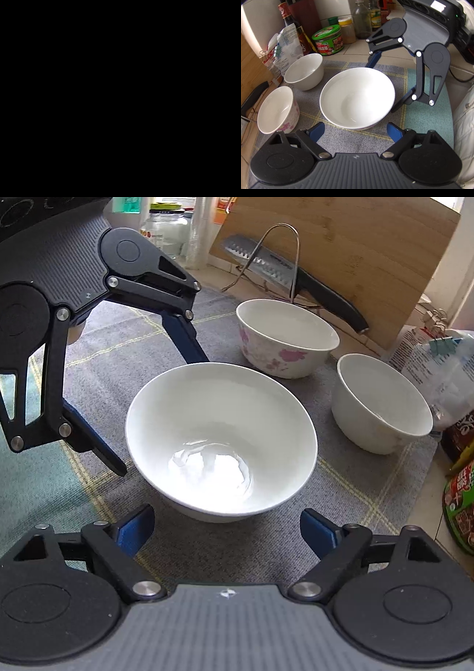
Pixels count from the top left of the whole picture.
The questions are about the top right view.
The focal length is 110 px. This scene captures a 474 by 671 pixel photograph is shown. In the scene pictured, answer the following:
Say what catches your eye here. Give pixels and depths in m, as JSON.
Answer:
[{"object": "big bowl", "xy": [357, 97], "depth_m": 0.204}, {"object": "plain bowl", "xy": [304, 71], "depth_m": 0.281}, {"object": "flower bowl", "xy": [277, 110], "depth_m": 0.208}, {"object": "green tub", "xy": [328, 39], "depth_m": 0.299}, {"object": "gray mat", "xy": [342, 139], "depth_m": 0.173}, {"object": "paper bag", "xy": [287, 43], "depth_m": 0.259}]

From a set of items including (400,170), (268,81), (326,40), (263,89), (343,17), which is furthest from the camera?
(343,17)

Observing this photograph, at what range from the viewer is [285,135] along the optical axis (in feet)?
0.269

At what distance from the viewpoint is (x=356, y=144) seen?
0.537 ft

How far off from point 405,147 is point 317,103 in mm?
201

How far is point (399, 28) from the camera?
14.2cm

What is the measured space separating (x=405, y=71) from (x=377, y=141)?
0.579ft

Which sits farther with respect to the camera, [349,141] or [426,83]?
[426,83]

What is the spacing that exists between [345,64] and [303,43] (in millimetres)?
182

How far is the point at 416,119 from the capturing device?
0.558ft

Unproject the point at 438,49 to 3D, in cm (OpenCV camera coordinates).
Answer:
(11.2, -6.5, 10.5)

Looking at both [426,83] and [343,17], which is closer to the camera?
[426,83]

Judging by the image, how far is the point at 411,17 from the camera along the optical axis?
120 mm

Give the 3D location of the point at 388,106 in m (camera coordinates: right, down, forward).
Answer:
(0.044, 0.013, 0.144)

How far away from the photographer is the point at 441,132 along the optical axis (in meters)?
0.143

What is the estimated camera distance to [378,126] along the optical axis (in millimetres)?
176

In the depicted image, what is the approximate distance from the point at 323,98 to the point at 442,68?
0.587 ft

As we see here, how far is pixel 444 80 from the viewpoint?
0.347 feet
